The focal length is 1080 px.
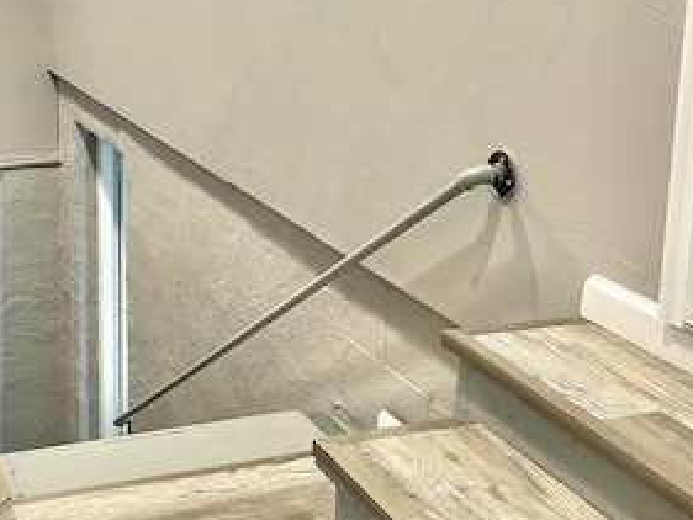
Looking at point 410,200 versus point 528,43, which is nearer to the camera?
point 528,43

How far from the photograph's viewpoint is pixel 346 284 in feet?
9.17

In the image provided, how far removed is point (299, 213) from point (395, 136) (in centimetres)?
56

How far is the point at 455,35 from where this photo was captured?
220cm

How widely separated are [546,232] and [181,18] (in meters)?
1.95

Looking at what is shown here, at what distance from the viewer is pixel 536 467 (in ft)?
5.33

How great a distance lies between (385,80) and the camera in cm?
245

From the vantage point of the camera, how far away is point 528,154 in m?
2.05

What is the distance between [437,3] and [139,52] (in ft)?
6.69

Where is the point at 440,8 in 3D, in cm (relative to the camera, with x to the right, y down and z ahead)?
(19, -52, 223)

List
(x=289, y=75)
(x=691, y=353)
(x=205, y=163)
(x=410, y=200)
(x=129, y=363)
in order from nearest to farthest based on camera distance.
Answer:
(x=691, y=353) < (x=410, y=200) < (x=289, y=75) < (x=205, y=163) < (x=129, y=363)

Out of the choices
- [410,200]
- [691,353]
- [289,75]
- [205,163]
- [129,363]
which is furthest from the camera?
[129,363]

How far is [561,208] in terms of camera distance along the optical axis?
1.99 meters

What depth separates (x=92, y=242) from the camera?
5.12 m

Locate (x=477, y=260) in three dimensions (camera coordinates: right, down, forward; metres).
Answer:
(0.25, 0.00, 2.23)

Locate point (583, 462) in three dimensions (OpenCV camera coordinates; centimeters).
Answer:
(31, 26, 154)

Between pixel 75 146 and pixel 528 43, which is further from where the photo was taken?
pixel 75 146

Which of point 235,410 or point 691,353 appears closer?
point 691,353

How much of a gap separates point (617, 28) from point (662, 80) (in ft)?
0.42

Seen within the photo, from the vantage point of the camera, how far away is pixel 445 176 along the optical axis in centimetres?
229

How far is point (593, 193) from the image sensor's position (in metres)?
1.91

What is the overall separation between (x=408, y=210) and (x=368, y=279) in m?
0.32

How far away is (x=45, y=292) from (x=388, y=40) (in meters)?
3.64
